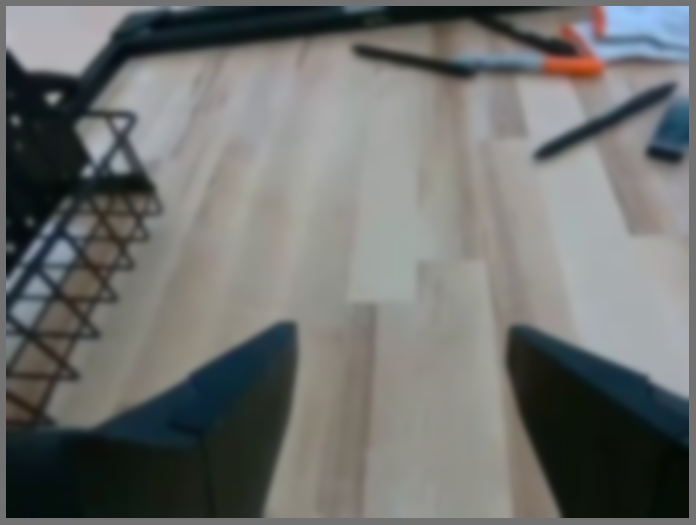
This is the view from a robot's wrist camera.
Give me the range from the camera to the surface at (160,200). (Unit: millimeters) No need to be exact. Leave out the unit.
386
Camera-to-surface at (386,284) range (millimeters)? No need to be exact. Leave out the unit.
292
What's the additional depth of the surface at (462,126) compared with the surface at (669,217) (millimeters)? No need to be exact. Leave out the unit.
94
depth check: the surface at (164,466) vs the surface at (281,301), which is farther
surface at (281,301)
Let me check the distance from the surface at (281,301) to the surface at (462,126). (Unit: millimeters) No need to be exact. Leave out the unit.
212
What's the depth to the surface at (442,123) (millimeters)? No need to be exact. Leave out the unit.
388
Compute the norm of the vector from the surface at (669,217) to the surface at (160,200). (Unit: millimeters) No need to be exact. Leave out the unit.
376
